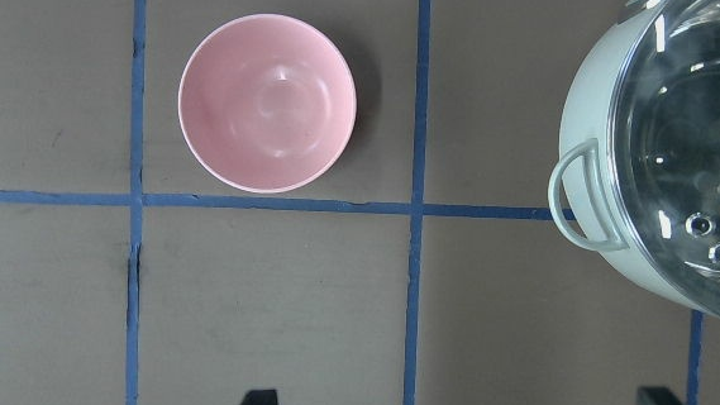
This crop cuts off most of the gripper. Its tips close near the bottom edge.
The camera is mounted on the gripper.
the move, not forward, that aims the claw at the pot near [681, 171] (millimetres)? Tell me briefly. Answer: 194mm right and 43mm up should do it.
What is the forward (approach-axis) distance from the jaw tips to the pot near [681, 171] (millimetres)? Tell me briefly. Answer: That'd be 287mm.
